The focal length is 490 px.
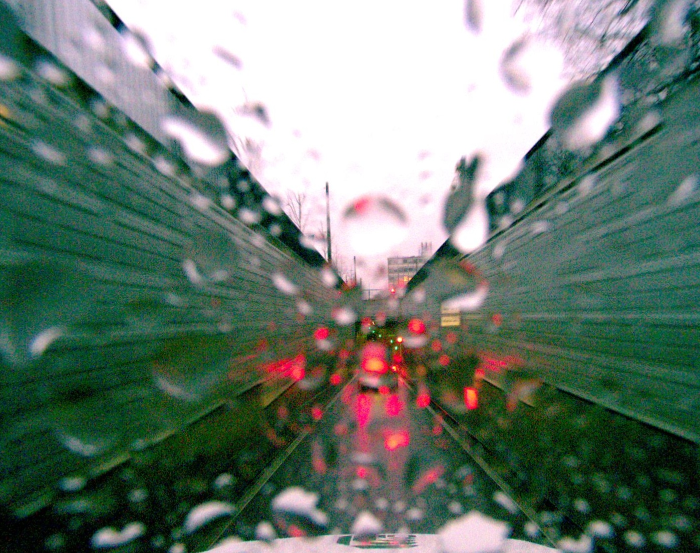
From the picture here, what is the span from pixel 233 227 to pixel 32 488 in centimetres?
527

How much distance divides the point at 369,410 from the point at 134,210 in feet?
50.5

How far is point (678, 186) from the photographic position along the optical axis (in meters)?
4.35

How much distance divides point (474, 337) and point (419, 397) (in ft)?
8.25

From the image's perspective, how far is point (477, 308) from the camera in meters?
14.9

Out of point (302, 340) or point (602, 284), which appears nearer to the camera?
point (602, 284)

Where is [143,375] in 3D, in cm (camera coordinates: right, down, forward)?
(-189, 91, 445)

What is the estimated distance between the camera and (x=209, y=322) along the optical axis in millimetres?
6311

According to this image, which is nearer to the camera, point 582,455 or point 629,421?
point 629,421

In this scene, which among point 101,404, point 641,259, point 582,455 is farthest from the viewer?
point 582,455

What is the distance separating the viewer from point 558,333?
696 cm

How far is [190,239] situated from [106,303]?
211 centimetres

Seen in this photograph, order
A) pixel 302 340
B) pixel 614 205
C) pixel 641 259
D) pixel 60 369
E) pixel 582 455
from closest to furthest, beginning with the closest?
pixel 60 369 < pixel 641 259 < pixel 614 205 < pixel 582 455 < pixel 302 340

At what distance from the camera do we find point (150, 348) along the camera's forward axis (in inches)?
183

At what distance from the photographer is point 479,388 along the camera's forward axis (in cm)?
1220

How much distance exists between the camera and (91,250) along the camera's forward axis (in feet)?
12.6

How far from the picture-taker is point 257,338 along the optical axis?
8860 mm

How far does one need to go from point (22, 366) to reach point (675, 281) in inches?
199

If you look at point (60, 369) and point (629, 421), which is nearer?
point (60, 369)

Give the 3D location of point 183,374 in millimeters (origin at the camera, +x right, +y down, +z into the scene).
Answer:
(-1829, 1087, 5315)

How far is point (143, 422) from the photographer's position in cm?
432

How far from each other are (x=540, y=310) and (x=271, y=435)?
510 cm

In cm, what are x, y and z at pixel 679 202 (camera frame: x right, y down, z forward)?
(289, -61, 428)
